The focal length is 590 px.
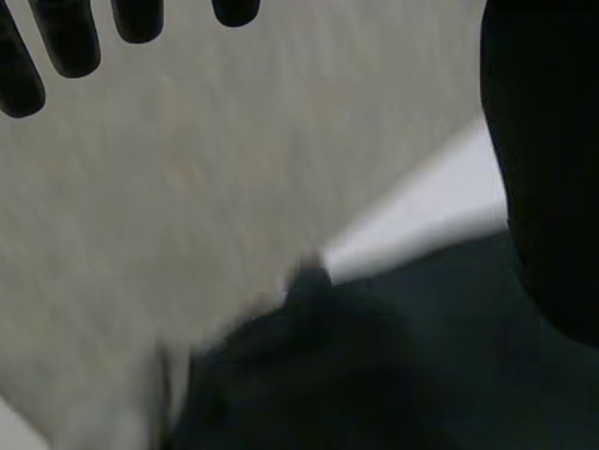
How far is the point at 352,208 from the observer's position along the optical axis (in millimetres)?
591

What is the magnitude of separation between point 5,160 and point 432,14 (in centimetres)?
41.9

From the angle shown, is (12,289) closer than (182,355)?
No

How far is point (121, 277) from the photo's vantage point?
0.537 metres

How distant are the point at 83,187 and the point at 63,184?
0.017m

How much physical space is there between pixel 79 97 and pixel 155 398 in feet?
0.984

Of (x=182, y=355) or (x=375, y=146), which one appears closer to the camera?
(x=182, y=355)

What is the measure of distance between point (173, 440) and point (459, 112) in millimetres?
437

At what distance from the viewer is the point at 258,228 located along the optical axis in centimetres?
56.7

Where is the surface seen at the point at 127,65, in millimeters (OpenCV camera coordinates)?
(-152, -140, 513)

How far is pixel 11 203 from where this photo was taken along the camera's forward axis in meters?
0.502

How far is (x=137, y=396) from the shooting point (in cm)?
31.3

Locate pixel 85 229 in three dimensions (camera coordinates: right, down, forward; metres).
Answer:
(-0.194, 0.004, 0.522)

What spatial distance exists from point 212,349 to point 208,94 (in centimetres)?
27.9

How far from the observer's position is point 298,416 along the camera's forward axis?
0.256 meters

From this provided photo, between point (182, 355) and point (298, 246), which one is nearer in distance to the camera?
point (182, 355)

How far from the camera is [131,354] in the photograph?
1.801 ft

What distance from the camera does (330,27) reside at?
56.0cm

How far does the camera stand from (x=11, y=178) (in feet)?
1.636

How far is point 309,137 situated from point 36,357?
0.328m

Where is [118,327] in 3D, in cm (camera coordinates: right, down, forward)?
(-17.1, 9.7, 54.2)
